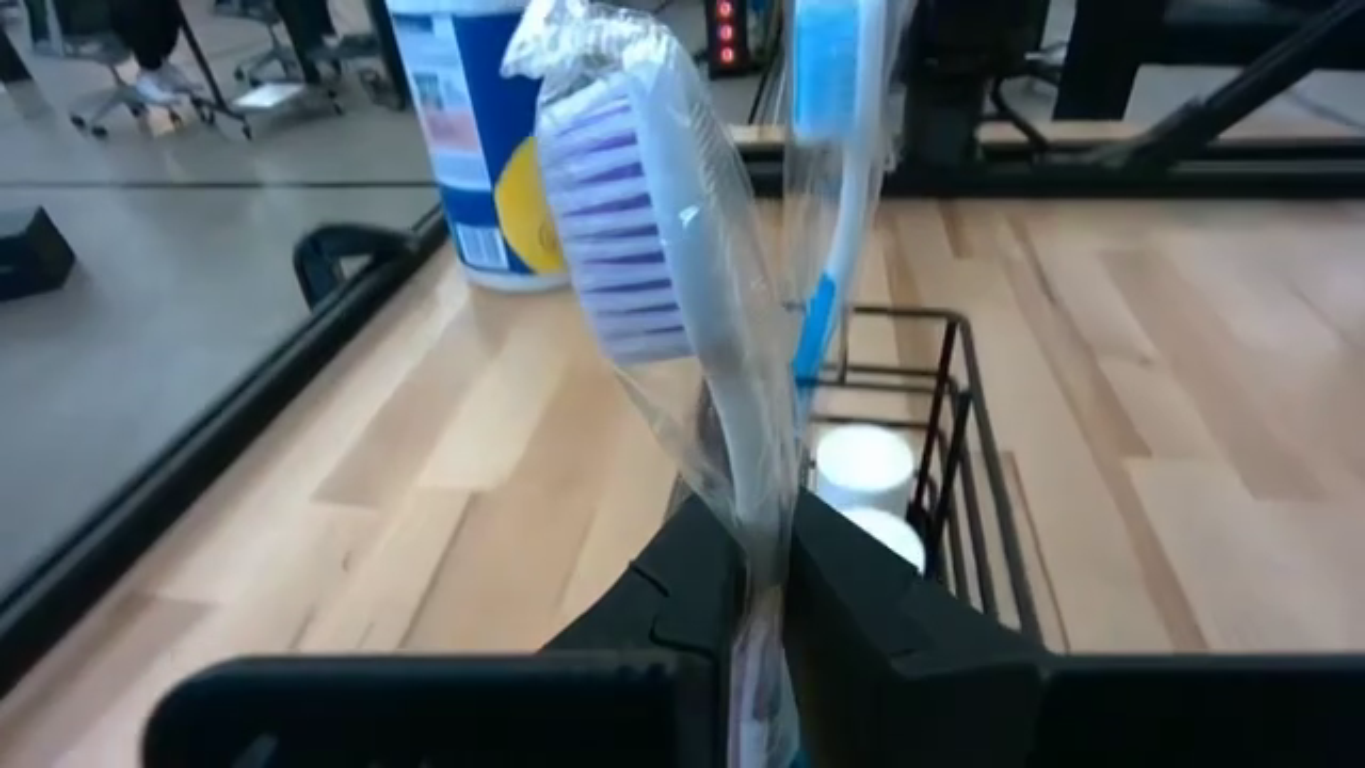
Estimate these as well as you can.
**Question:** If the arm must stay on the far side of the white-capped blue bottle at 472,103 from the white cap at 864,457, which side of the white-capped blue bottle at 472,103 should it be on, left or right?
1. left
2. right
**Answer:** 1.

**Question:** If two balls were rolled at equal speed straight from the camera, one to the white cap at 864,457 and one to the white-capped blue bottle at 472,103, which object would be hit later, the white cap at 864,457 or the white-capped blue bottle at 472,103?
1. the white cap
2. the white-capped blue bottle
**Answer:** 2.

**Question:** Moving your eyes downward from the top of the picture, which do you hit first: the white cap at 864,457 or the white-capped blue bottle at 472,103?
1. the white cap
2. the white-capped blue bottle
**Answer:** 2.

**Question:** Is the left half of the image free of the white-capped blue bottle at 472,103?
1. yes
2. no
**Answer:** 2.

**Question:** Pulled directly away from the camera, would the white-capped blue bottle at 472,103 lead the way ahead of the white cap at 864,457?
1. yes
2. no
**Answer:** 1.

